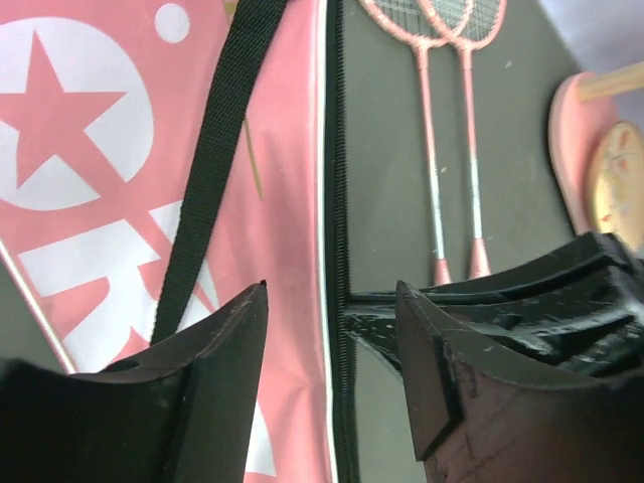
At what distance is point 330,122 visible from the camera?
0.567ft

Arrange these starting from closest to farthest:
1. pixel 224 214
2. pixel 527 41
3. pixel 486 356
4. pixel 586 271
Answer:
pixel 486 356 → pixel 586 271 → pixel 224 214 → pixel 527 41

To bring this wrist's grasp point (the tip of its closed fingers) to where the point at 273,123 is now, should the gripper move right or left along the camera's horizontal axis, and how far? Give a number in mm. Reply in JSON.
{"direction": "left", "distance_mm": 26}

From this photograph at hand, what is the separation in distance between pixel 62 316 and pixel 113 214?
6.8 centimetres

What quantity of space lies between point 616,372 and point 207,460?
144mm

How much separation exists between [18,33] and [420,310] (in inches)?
10.04

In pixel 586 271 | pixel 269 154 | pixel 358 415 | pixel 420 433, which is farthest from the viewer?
pixel 358 415

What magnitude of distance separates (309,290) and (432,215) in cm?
26.2

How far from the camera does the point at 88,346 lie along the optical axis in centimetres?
23.8

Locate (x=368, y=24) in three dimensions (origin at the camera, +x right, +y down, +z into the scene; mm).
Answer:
(39, -203, 363)

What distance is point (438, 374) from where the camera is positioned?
8.5 centimetres

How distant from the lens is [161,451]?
0.063 meters

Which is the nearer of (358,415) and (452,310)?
(452,310)

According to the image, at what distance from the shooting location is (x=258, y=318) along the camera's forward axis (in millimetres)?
131

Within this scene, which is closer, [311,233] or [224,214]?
[311,233]

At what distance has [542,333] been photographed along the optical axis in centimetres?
14.6

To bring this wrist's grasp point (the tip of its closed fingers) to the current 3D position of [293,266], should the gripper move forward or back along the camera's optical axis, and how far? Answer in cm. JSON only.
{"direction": "forward", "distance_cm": 4.4}

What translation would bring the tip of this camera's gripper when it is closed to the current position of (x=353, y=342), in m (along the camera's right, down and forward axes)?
(0.012, 0.031, 0.049)

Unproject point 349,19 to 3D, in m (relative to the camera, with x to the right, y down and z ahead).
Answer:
(0.020, -0.201, 0.352)

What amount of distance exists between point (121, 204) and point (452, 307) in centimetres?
20.1

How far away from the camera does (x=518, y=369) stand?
0.233 ft

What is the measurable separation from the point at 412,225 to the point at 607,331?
27.0 cm

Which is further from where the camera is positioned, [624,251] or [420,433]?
[624,251]

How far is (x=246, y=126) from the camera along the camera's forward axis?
0.626 feet

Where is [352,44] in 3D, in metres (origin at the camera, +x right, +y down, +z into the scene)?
(0.023, -0.179, 0.354)

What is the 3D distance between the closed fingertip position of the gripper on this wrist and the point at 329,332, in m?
0.050

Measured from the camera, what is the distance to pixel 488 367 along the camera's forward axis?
2.83 inches
